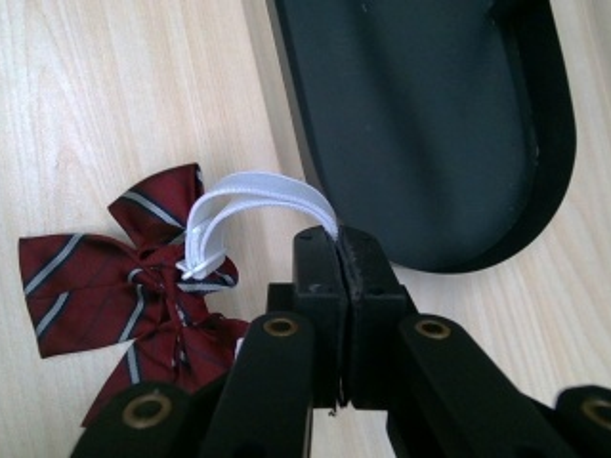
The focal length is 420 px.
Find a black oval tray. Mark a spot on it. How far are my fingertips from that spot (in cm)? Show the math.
Where the fingertips would meet: at (322, 253), depth ≈ 11.2 cm
Black oval tray: at (556, 144), depth ≈ 24.6 cm
Ahead = object depth - fingertip depth = 24.6 - 11.2 = 13.4 cm
Right of the fingertips ≈ 15.1 cm
Down from the fingertips ≈ -5.7 cm
Distance = √(ahead² + right² + down²) = √(13.4² + 15.1² + (-5.7)²) = 21.0 cm
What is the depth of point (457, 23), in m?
0.257
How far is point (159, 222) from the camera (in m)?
0.219
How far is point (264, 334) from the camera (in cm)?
7.0
